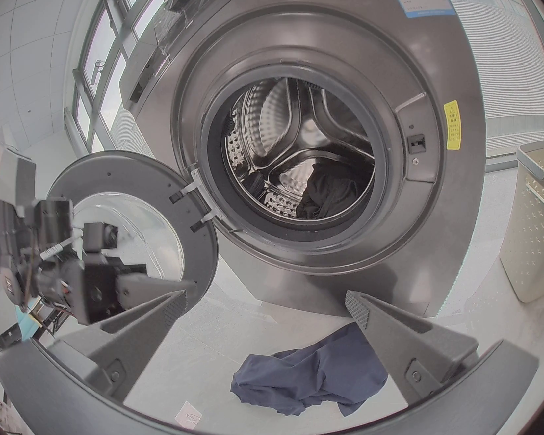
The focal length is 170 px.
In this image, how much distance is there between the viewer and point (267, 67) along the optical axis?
16.5 cm

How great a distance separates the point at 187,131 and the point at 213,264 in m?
0.303

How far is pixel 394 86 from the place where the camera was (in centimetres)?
13.2

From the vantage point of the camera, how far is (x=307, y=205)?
0.446 metres

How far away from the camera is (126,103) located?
0.860 feet

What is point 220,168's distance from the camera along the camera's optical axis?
13.53 inches

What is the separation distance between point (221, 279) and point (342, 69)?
35.68 inches

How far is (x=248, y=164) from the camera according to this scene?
0.620 metres

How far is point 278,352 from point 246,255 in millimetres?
325

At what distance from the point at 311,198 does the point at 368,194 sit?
15.9 cm

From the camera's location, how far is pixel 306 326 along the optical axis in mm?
488

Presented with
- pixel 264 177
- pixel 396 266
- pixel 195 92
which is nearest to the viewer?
pixel 195 92

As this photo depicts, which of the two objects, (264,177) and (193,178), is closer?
(193,178)

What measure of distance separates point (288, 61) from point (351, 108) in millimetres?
93

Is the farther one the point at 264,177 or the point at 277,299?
the point at 264,177

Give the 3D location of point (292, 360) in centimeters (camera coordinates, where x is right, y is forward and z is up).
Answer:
(5.9, 38.0, -38.2)

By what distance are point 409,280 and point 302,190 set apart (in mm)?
411

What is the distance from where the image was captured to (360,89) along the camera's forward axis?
0.491 ft

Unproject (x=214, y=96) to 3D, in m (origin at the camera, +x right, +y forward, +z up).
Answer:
(-0.085, 0.213, 0.183)

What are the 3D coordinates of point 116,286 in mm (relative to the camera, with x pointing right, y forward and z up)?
(-141, 115, -66)

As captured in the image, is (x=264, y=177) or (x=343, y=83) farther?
(x=264, y=177)

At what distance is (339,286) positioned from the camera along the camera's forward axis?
366 millimetres

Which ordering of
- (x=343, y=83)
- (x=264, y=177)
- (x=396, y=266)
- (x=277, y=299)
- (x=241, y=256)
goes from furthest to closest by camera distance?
(x=264, y=177) → (x=277, y=299) → (x=241, y=256) → (x=396, y=266) → (x=343, y=83)
